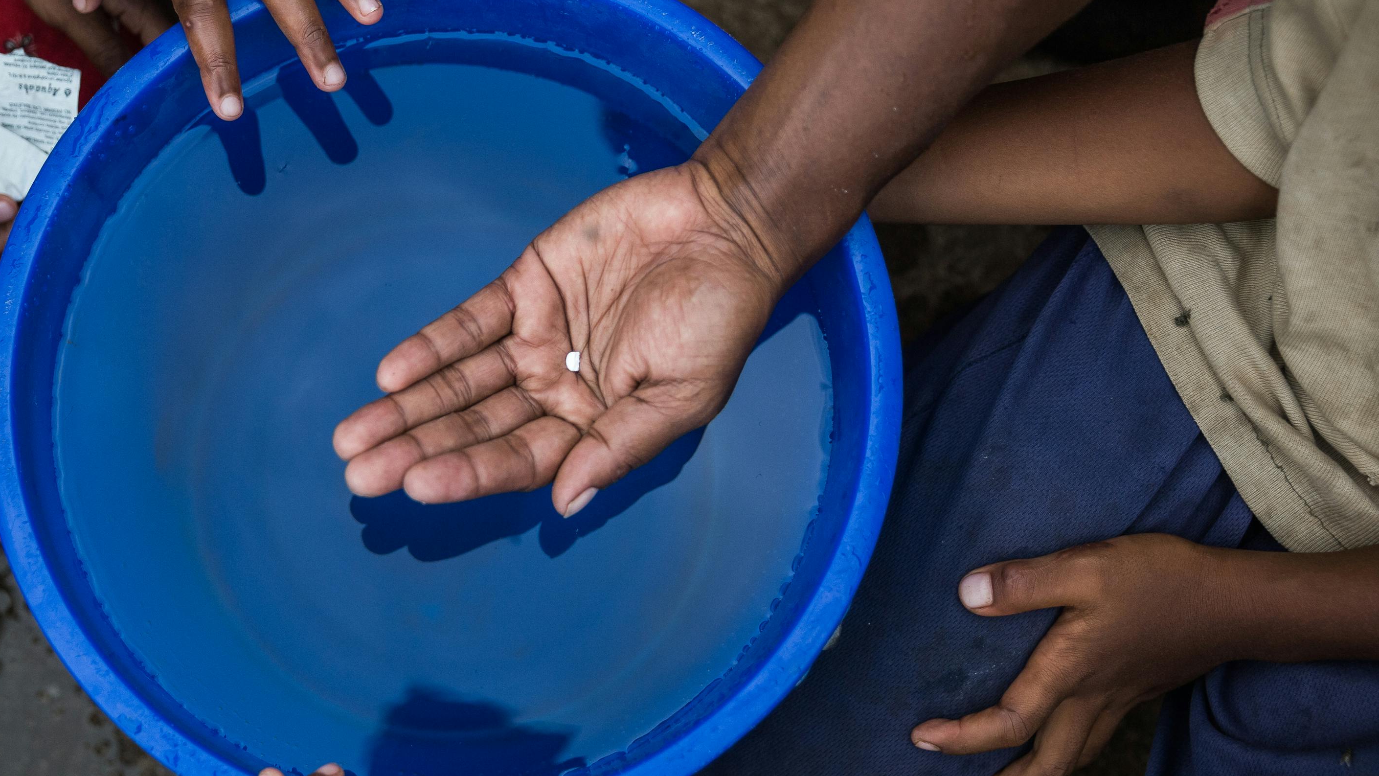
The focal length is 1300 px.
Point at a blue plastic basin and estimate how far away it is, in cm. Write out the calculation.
Position in the image: (289, 330)
Edges: (79, 120), (755, 721)
Size in pixels = sqrt((755 - 79)^2 + (721 - 120)^2) = 905 px
Physical size: about 42.1 cm
Depth = focal length * physical size / size in pixels = 1300 * 42.1 / 905 = 60.5 cm
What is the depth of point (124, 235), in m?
0.60
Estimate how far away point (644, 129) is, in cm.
63.6
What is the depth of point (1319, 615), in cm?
50.5
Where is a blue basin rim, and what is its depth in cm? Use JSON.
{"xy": [41, 495], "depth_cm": 54.9}
